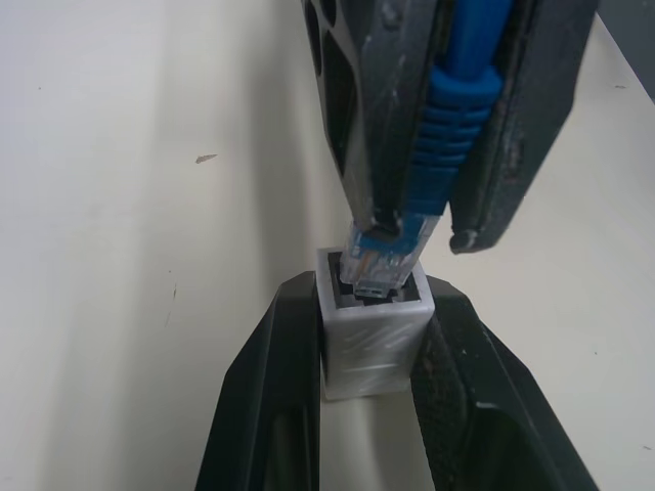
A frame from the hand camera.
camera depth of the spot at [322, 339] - 8 centimetres.
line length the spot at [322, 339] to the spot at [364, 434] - 3 centimetres.
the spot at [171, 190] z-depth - 12 centimetres.
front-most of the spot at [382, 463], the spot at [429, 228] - The spot at [429, 228].
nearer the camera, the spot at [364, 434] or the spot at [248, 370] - The spot at [248, 370].
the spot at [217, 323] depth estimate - 10 centimetres.
